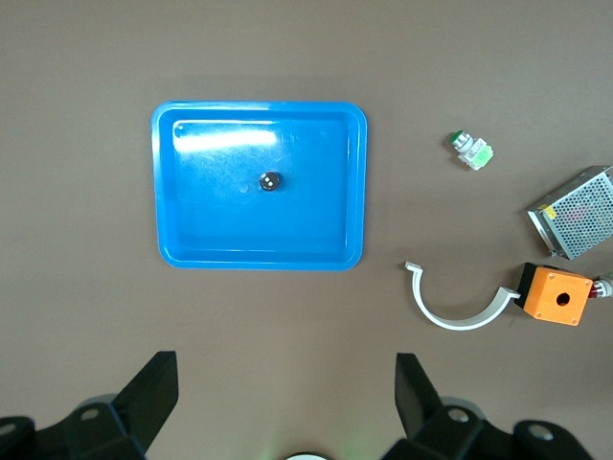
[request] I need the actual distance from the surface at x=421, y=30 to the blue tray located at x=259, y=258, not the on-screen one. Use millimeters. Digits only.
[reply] 437
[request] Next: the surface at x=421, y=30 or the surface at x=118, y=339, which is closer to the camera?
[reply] surface at x=421, y=30
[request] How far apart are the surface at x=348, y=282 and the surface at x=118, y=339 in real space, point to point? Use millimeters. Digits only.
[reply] 427
